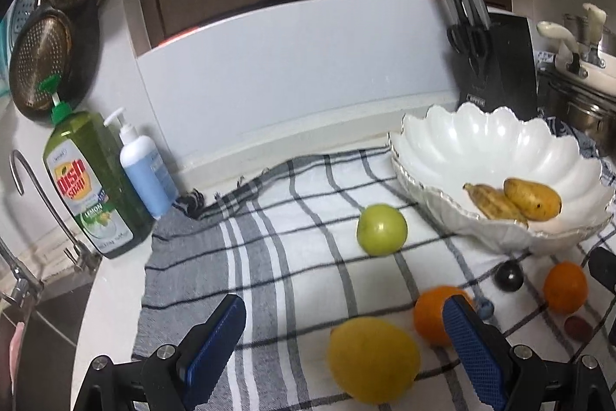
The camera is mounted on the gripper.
Input: Quick one: tapping the green apple near (x=381, y=228) to move it nearer the blue-white bottle near (x=141, y=159). right or left side, as seen in the image?
Output: right
Input: If a tape measure were stretched from the large yellow citrus fruit near (x=372, y=357) to the blue-white bottle near (x=141, y=159), which way would it unroll in the image, left or right?
Output: left
Input: To protect a centred gripper from the white scalloped bowl near (x=442, y=151), on which side should a bumper pad go, right or left?
Output: right
